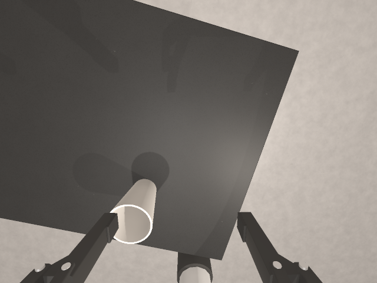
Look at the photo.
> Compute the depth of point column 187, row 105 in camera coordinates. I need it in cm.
Around 34.8 centimetres.
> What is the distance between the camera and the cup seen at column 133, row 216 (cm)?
Around 33.9 centimetres.
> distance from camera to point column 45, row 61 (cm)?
Around 32.3 centimetres.
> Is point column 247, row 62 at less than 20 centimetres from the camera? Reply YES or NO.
NO.
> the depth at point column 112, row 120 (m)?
Around 0.351 metres.
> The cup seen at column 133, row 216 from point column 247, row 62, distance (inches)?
Around 14.7 inches.
